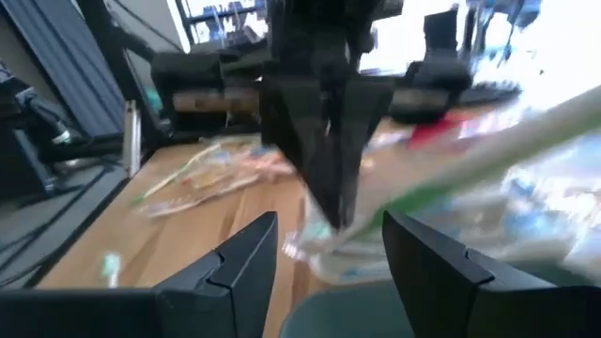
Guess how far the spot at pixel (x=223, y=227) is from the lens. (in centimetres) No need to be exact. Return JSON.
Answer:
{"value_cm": 40}
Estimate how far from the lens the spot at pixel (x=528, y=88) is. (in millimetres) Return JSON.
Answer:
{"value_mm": 566}
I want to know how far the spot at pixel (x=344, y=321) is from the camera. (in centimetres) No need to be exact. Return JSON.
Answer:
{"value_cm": 21}
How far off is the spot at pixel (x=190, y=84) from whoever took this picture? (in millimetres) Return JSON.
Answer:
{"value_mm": 170}
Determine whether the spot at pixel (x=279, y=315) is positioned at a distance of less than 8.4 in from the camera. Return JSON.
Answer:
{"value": false}
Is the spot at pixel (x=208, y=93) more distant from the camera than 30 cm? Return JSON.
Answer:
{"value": false}
